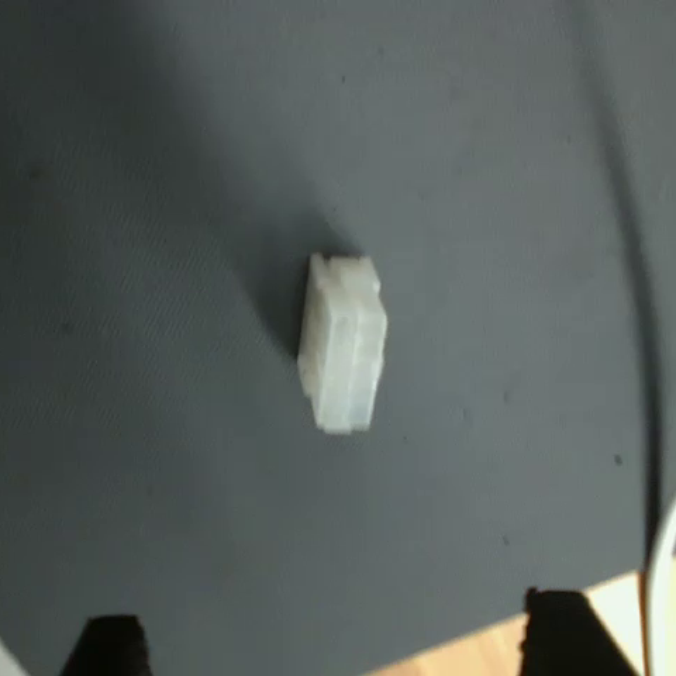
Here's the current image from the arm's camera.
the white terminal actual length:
34mm.
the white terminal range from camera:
155mm.
